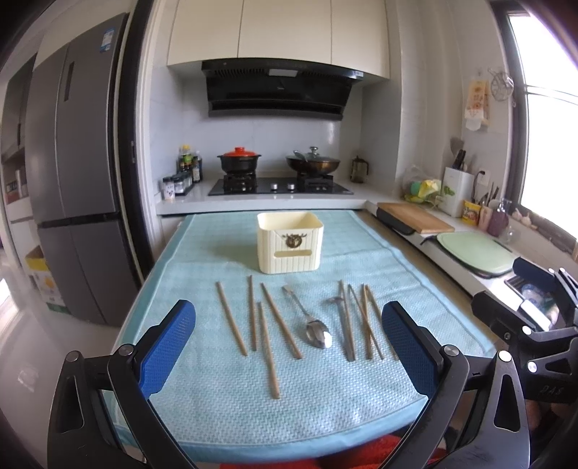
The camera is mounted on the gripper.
The estimated width of the cream ribbed plastic utensil box is 158 millimetres.
In this image, the depth of the spoon at (320, 337) is roughly 372 millimetres.
The Euclidean distance from the cream ribbed plastic utensil box at (289, 238) to the spoon at (320, 337) measures 245 millimetres.
